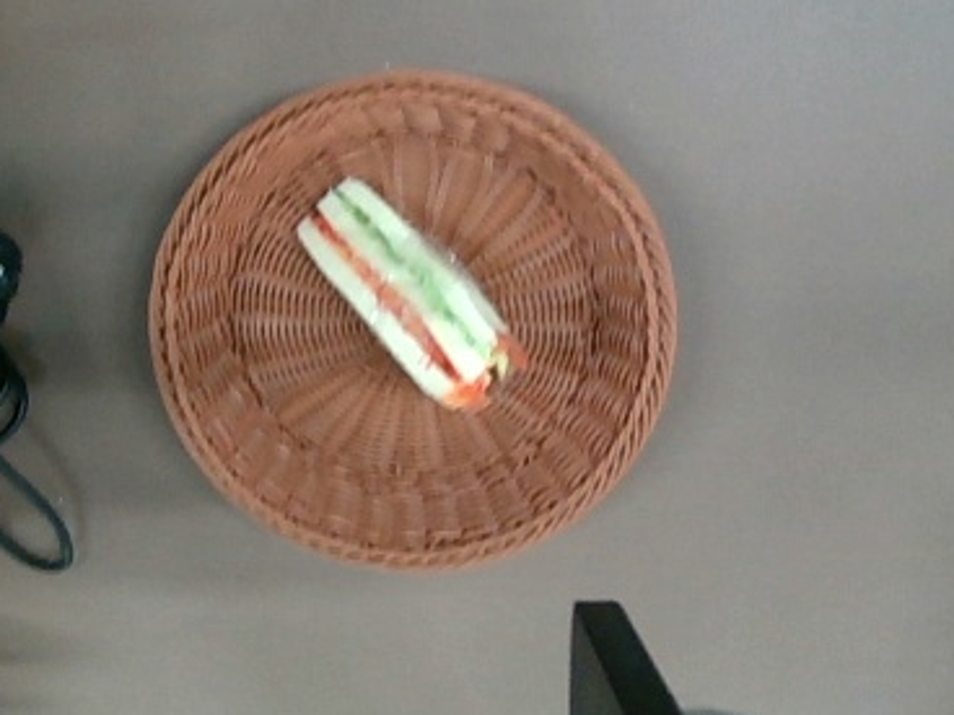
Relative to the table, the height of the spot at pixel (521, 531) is 54 mm.
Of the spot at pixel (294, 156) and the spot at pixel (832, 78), the spot at pixel (832, 78) is lower.
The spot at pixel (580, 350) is 15 mm above the table.
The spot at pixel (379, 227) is 56 mm above the table.
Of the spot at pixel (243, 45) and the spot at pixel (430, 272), the spot at pixel (430, 272) is higher.
